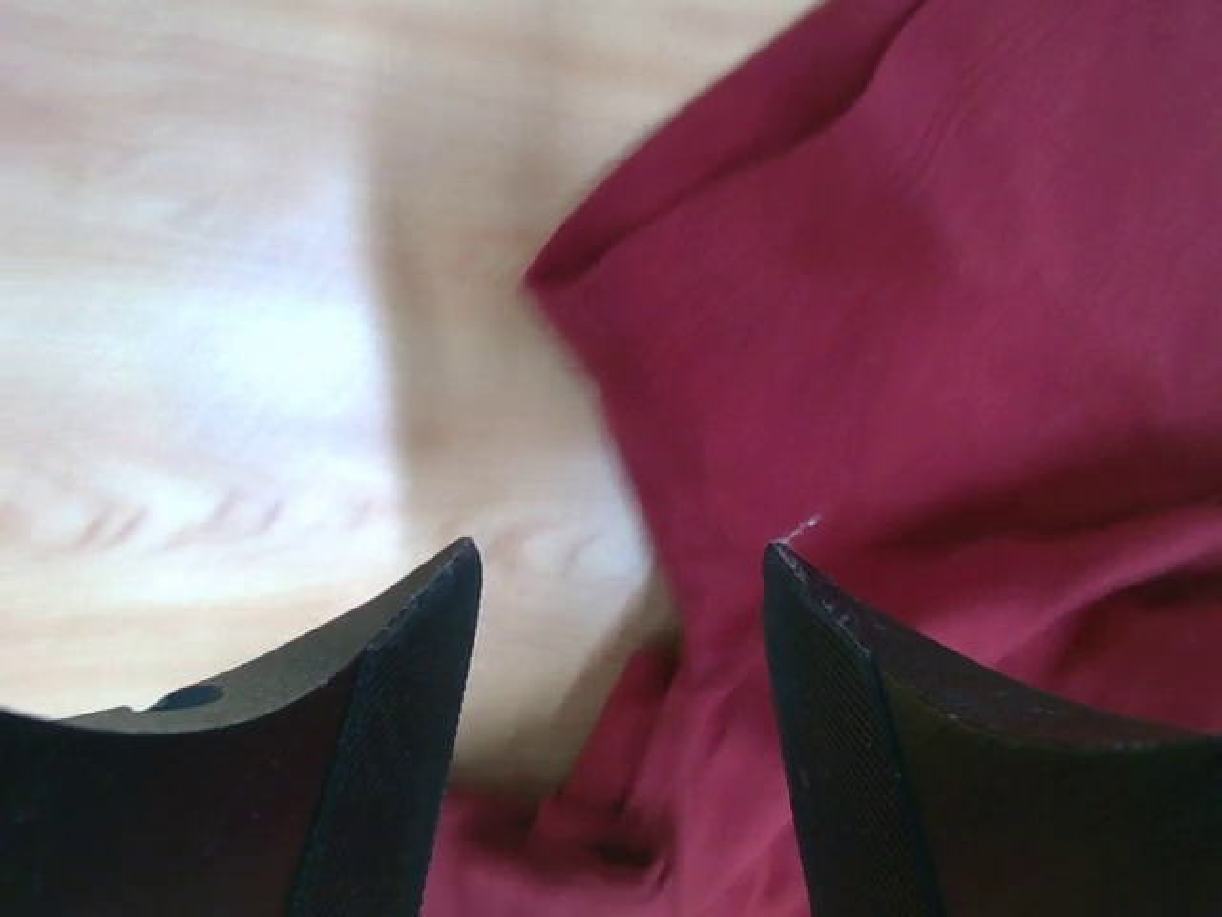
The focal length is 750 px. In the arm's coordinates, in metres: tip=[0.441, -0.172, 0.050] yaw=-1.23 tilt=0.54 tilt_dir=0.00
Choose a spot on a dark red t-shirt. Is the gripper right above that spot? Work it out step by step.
Dark red t-shirt: at (888, 310)
Where the gripper would land: (591, 497)
Offset right in the image ≈ 0.070 m
Offset up in the image ≈ 0.044 m
Image right, in the arm's axes = (cos(yaw), sin(yaw)) = (cos(-1.23), sin(-1.23)) = (0.334, -0.942)
Image up, in the arm's axes = (-sin(yaw), cos(yaw)) = (0.942, 0.334)
Move = offset right × image right + offset up × image up = 0.070 × (0.334, -0.942) + 0.044 × (0.942, 0.334) = (0.065, -0.051) m
Target = tip + move = (0.441, -0.172) + (0.065, -0.051) = (0.506, -0.223) m
Length of the move = √(0.065² + (-0.051)²) = 0.083 m
Lined up (within 0.02 m)? 0.083 ≥ 0.02, so no
